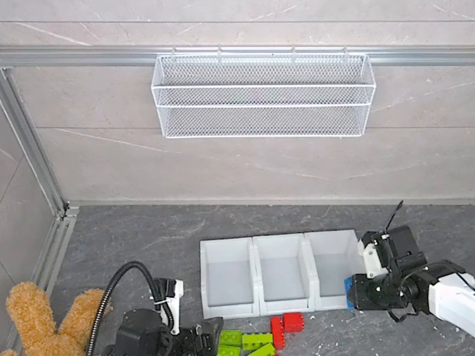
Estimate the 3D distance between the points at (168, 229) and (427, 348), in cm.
68.5
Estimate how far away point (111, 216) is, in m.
1.21
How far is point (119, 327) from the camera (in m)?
0.63
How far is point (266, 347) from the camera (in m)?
0.94
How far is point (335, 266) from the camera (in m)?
1.11
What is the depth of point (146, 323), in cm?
64.9
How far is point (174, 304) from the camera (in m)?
0.76
